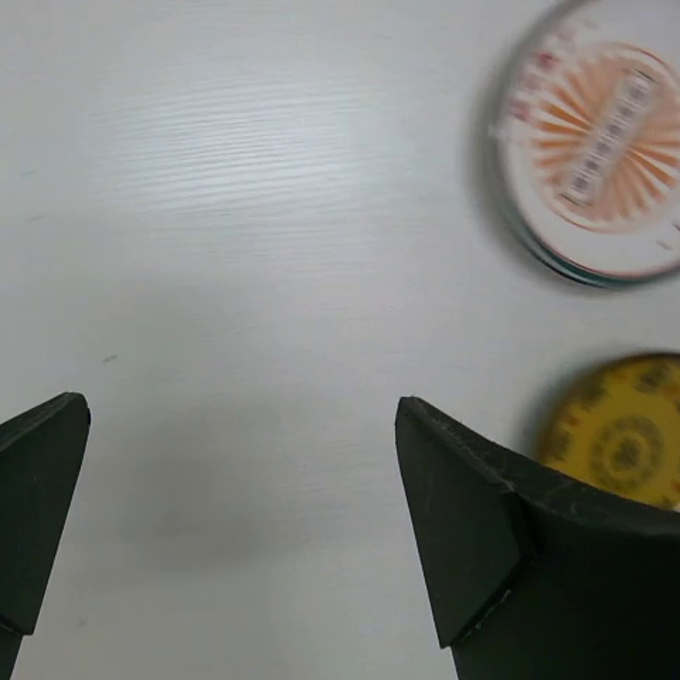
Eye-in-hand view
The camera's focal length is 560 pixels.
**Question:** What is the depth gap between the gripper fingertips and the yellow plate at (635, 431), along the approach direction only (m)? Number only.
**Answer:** 0.110

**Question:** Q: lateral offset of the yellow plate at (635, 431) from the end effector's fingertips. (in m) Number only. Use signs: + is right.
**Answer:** 0.258

